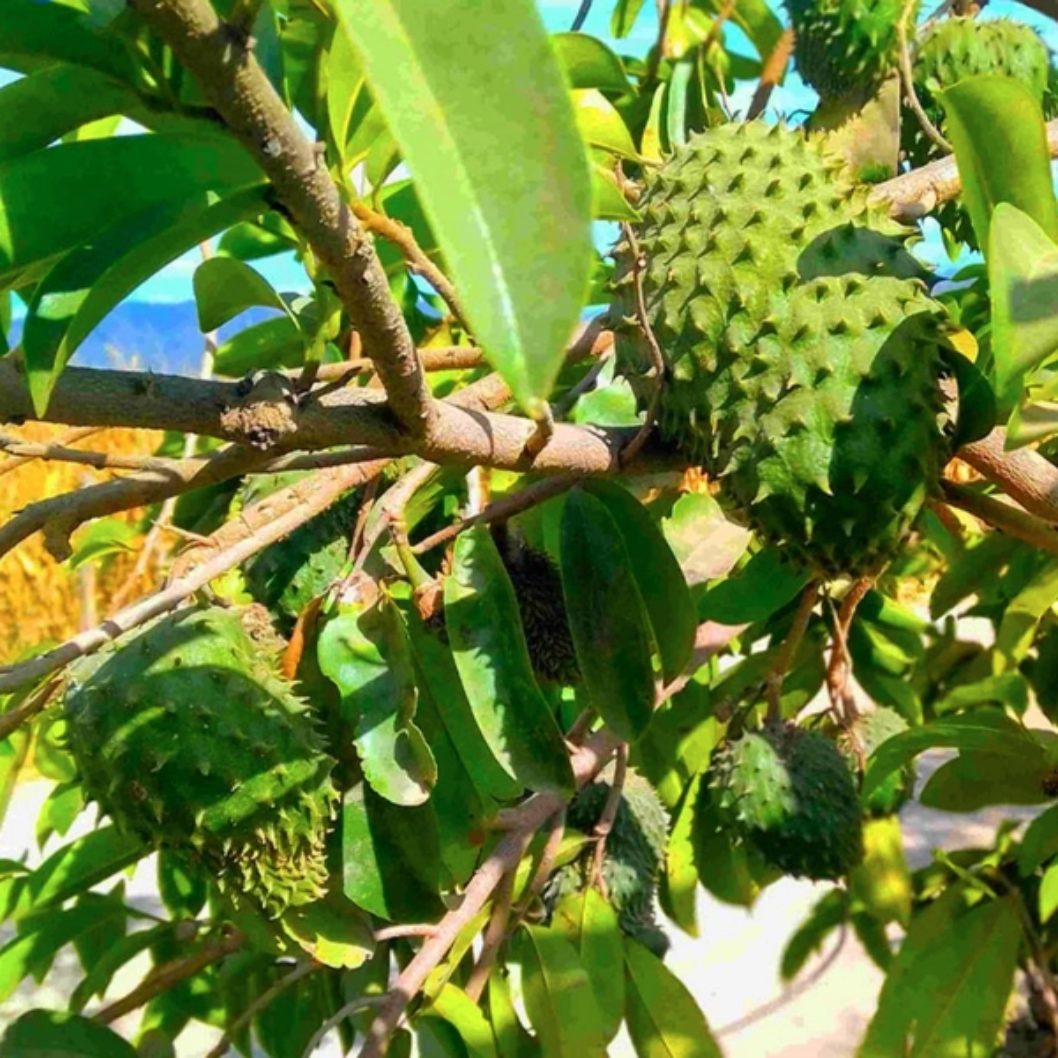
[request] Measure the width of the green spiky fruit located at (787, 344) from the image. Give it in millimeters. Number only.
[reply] 121
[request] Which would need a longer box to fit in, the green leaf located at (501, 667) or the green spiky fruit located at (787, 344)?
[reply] green spiky fruit
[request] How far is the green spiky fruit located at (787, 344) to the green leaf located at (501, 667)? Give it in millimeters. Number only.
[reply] 174
